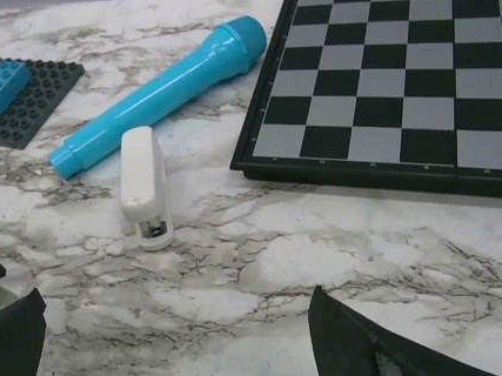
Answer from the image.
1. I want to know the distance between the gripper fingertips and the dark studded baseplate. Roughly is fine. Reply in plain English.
Around 40 centimeters, I'd say.
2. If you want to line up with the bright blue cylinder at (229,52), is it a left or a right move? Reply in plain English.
Hmm, right.
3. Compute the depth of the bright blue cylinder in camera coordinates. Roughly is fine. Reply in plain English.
Somewhere near 42 centimeters.
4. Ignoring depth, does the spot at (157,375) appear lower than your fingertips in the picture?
Yes.
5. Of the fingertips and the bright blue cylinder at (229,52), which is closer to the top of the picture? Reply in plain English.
The bright blue cylinder at (229,52) is nearer the top of the picture than the fingertips.
